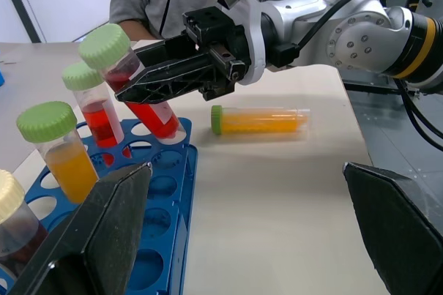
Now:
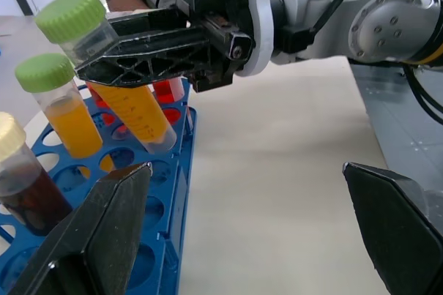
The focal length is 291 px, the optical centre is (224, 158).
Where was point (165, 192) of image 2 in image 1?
[165, 247]
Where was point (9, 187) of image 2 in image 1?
[4, 247]
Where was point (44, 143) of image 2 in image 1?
[42, 185]
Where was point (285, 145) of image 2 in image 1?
[287, 188]
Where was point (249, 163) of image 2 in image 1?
[250, 207]
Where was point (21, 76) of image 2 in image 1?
[23, 126]
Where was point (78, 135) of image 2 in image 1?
[78, 182]
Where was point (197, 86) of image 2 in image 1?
moved
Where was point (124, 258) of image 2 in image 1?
on the gripper
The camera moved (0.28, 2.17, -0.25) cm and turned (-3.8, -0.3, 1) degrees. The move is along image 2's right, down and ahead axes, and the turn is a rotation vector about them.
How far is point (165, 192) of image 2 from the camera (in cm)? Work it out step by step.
Same point in image 1: (165, 247)
Lens distortion: small
Corrected for the turn = (165, 247) rotated by (3.8, 0.3, -1) degrees = (169, 227)
Parallax in y = 227 - 192 = 35 px
Pixels from centre = 227 - 158 = 69 px
Depth = (focal length × move down - pixels from centre × move ahead) / parallax = (291 × 2.17 - 69 × (-0.25)) / 35 = (631.47 - (-17.25)) / 35 = 648.72 / 35 = 18.5 cm
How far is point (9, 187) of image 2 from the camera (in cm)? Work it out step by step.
Same point in image 1: (4, 247)
Lens distortion: small
Corrected for the turn = (4, 247) rotated by (3.8, 0.3, -1) degrees = (12, 230)
Parallax in y = 230 - 187 = 43 px
Pixels from centre = 230 - 158 = 72 px
Depth = (focal length × move down - pixels from centre × move ahead) / parallax = (291 × 2.17 - 72 × (-0.25)) / 43 = (631.47 - (-18)) / 43 = 649.47 / 43 = 15.1 cm
